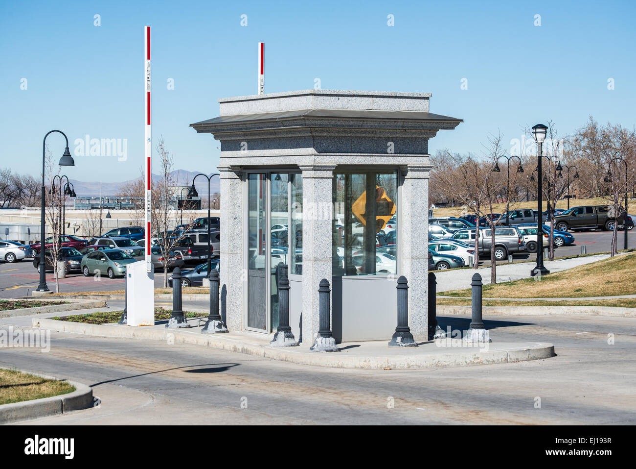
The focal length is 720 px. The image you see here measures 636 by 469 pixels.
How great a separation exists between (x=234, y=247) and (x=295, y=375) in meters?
3.72

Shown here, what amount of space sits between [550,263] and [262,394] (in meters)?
23.9

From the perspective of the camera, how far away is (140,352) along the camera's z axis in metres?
13.0

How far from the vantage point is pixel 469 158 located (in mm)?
35906

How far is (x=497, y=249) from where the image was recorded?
37781 millimetres

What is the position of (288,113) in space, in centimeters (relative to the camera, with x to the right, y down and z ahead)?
(-50, -204, 1216)

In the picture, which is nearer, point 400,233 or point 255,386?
point 255,386

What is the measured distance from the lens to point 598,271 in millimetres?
24016

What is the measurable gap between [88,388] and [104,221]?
209 ft

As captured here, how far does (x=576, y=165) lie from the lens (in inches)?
2872

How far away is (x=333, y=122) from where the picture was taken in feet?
38.5

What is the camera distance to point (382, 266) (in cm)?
1260

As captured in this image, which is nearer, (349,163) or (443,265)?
(349,163)

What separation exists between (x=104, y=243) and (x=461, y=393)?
39315 millimetres

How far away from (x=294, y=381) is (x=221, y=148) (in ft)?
17.2

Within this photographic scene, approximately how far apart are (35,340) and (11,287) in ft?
59.0

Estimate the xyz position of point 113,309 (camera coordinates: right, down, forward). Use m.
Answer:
(-5.52, 2.02, 19.41)

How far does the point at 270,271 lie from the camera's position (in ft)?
43.3

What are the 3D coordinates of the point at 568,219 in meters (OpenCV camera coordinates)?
(17.60, -1.07, 50.59)

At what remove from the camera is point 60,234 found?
3161 cm

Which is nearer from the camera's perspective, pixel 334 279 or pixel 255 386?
pixel 255 386
